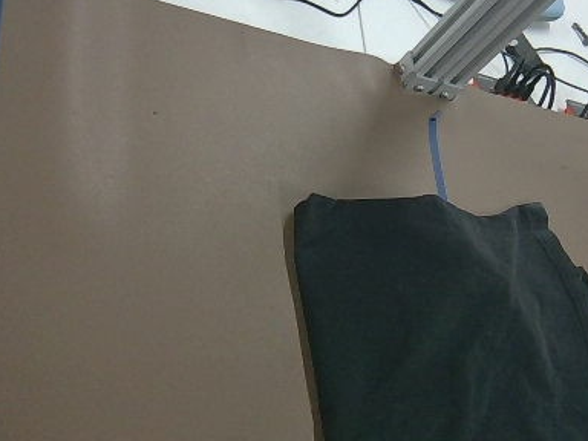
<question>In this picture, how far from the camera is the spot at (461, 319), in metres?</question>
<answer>0.582 m.</answer>
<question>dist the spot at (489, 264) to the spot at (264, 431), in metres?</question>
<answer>0.241 m.</answer>
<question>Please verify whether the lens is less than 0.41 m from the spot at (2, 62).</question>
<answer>Nope.</answer>
